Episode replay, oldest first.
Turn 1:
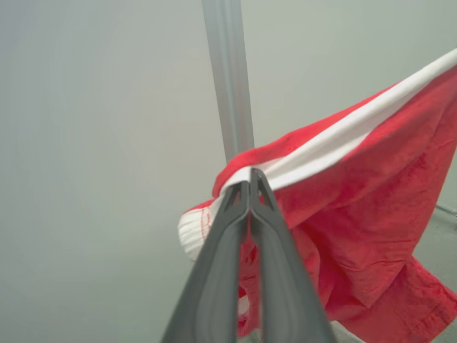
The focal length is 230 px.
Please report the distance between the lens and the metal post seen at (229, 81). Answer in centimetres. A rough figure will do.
40 cm

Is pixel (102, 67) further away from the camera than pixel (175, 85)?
No

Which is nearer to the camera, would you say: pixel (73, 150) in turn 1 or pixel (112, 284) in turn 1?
Pixel (73, 150) in turn 1

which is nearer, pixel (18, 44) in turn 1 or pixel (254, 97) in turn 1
Pixel (18, 44) in turn 1

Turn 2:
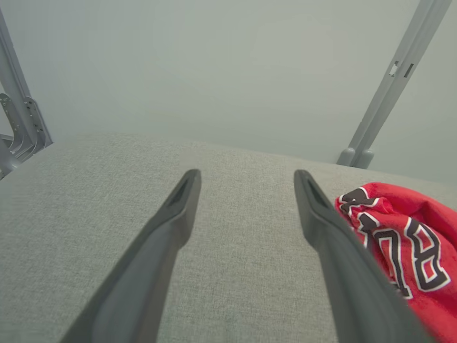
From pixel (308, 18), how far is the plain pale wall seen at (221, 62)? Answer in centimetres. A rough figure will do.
22 cm

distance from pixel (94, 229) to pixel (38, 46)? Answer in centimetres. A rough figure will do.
63 cm

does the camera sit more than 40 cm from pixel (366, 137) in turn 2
Yes

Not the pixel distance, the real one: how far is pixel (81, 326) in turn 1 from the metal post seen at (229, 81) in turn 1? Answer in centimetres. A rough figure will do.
51 cm

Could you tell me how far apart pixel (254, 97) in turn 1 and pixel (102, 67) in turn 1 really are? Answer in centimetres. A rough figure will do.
25 cm

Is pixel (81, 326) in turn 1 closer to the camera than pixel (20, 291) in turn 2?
No

